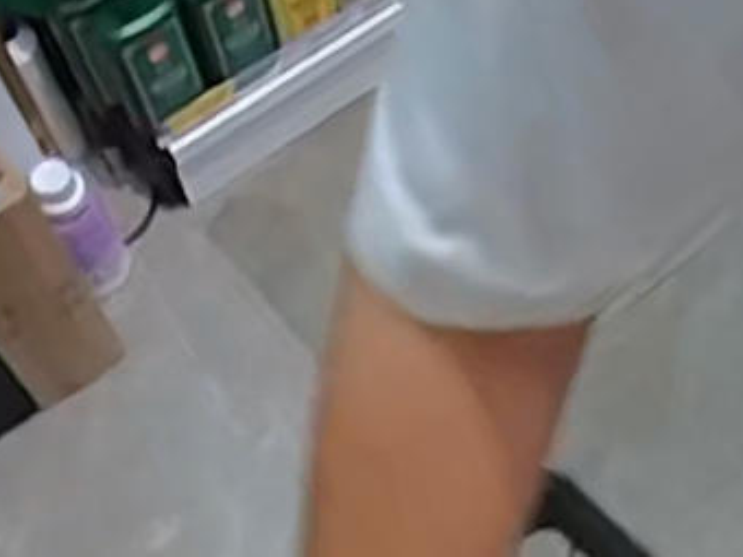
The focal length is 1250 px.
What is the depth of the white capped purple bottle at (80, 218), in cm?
152.8
